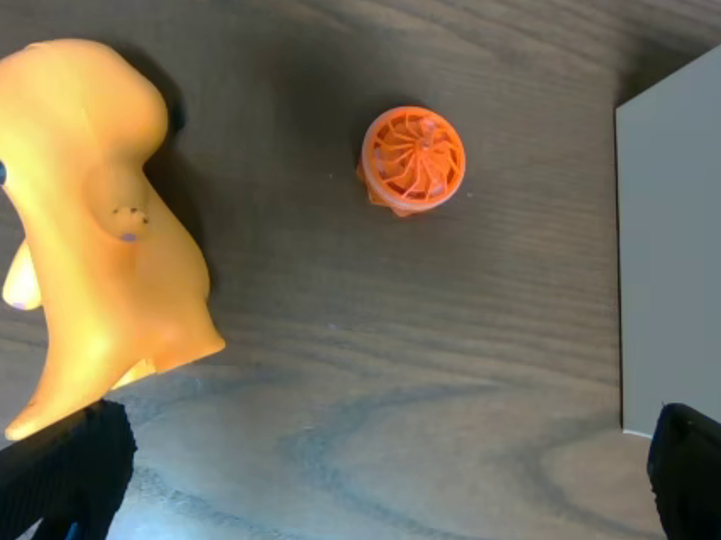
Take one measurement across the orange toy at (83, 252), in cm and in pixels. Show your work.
True span ~ 12.9 cm
Edge pixels: (35, 44), (115, 387)
Span in the image = sqrt((115 - 35)**2 + (387 - 44)**2) = 352 px
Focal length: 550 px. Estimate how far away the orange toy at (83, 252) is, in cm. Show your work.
Depth = focal length * true span / span in the image = 550 * 12.9 / 352 = 20.2 cm
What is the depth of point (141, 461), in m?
0.236
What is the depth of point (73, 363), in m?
0.183
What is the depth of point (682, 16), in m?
0.358
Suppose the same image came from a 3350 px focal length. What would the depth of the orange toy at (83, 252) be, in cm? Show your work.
Depth = focal length * true span / span in the image = 3350 * 12.9 / 352 = 122.8 cm
